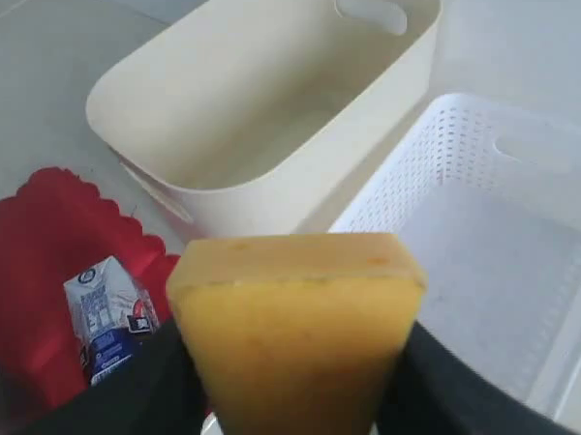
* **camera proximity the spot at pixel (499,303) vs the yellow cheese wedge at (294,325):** the yellow cheese wedge at (294,325)
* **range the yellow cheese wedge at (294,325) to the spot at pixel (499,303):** 30.6 centimeters
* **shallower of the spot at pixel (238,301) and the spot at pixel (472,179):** the spot at pixel (238,301)
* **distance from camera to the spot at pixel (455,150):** 38.5 centimeters
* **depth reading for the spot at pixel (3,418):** 30.7 centimeters
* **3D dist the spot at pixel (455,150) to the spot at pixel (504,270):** 10.0 centimeters
